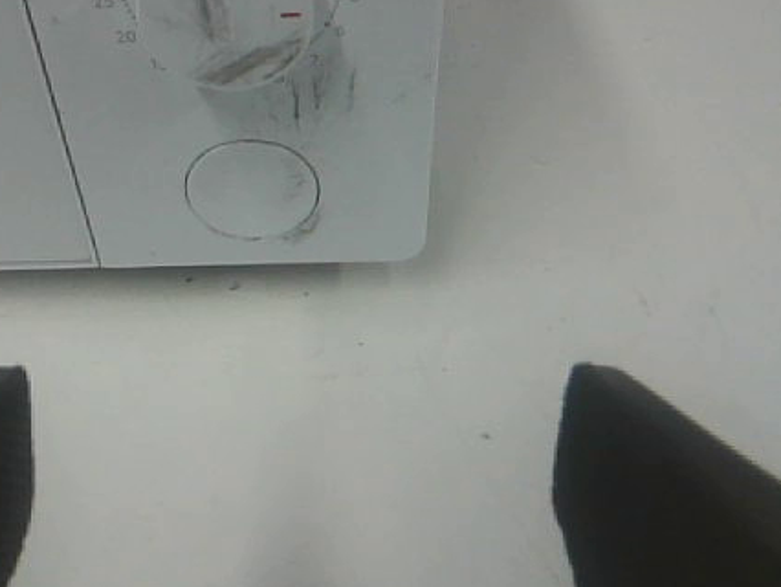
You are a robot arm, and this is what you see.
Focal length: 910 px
Taking max over x of the image's centre point and the microwave near 32,28, which would be picked, the object or the centre?
Answer: the centre
If the wrist turned the camera toward the round button near 252,191, would it be turning left or right?
Answer: left
Would tapping the microwave near 32,28 from the right move it closer to the middle of the image?
Answer: no
Gust hitting the round button near 252,191 on its centre-facing side: would it move right or left in the photo?
Answer: left
